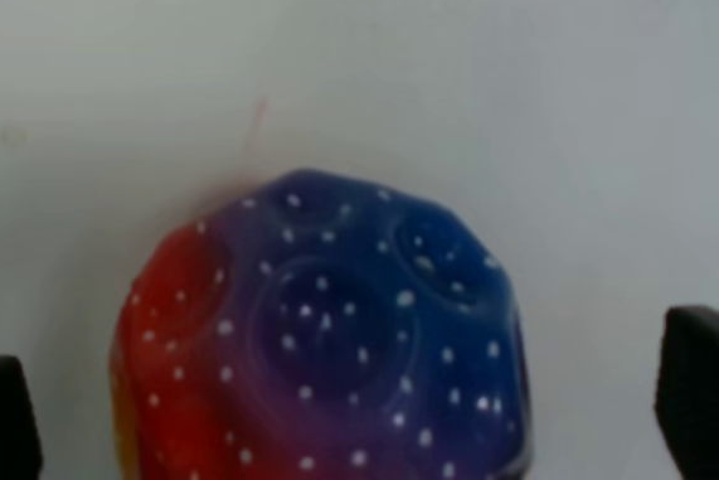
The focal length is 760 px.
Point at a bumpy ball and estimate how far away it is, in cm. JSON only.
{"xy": [320, 331], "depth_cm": 10.1}
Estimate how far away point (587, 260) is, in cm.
15.5
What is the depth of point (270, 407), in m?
0.097
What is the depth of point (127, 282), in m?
0.151
